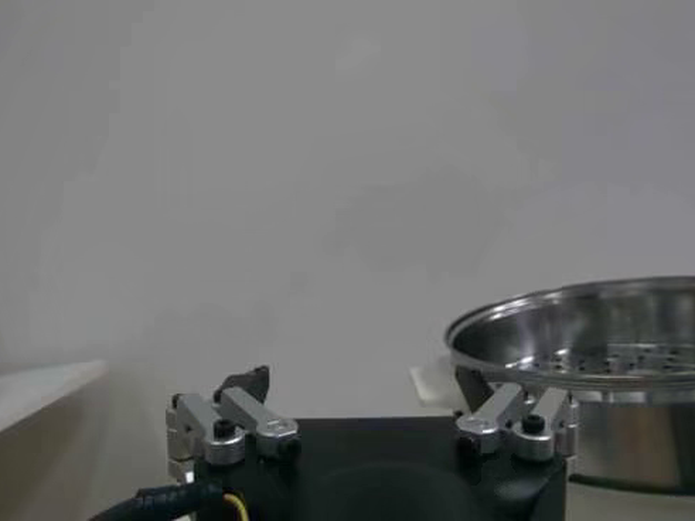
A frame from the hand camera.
What's the camera's distance to the surface at (412, 94)? Tell me briefly. Answer: It's roughly 63.2 cm from the lens.
please estimate depth for the steamer located at (633, 361)
Tell me briefly. Answer: It's roughly 47.3 cm from the lens.
Which sits further from the lens, the surface at (624, 456) or the surface at (322, 85)? Tell me briefly. Answer: Farther: the surface at (322, 85)
How far is the surface at (283, 370) from where the picture was taken? Tell me briefly. Answer: Looks like 67.3 cm.
how far away is the surface at (615, 237) from the camera in this shot
Tell me briefly. Answer: I'd say 64.5 cm.
What distance separates the surface at (254, 296) from the camera? Tell me briefly. Answer: That's 66.2 cm.
What depth would a depth sensor at the camera report for the surface at (34, 281)? Tell me briefly. Answer: Close to 66.3 cm.
